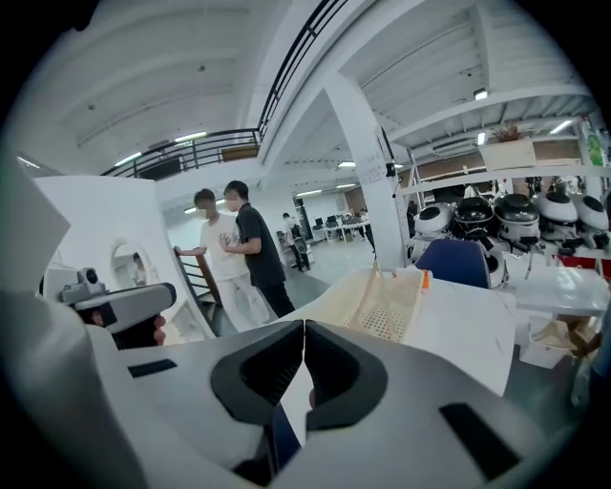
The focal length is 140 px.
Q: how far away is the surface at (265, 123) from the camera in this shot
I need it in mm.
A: 2498
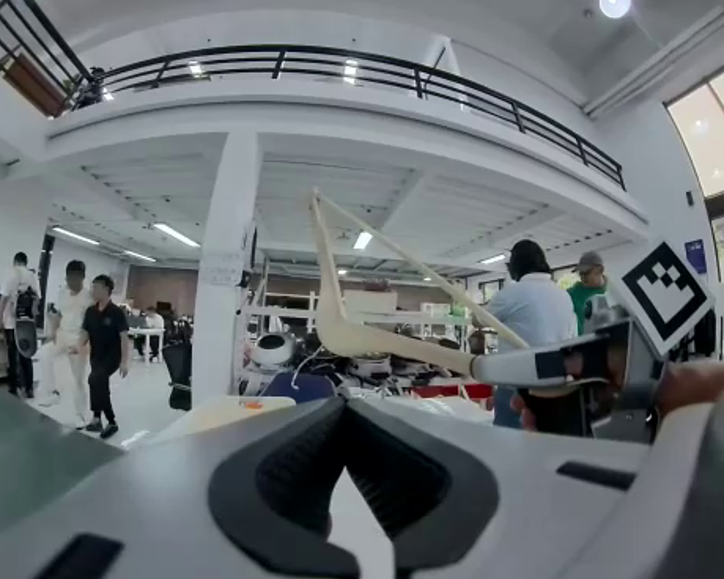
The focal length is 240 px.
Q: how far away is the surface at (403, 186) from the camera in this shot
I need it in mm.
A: 2516
